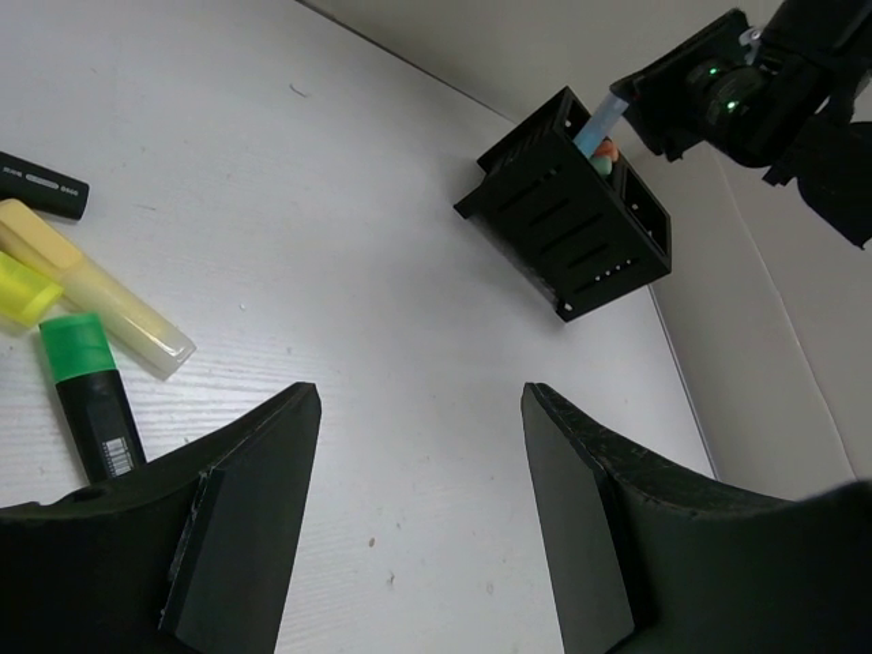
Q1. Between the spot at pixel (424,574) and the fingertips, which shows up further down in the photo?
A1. the spot at pixel (424,574)

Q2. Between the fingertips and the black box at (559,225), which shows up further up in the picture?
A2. the black box at (559,225)

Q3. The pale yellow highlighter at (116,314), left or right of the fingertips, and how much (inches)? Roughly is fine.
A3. 6in left

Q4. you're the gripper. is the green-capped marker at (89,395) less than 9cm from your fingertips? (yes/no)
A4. no

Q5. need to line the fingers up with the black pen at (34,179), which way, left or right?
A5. left

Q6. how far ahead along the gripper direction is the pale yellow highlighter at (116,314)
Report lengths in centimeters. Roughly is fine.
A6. ~10cm

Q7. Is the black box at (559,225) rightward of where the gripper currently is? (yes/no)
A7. yes

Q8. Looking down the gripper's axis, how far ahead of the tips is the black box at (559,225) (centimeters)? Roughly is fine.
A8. ~33cm

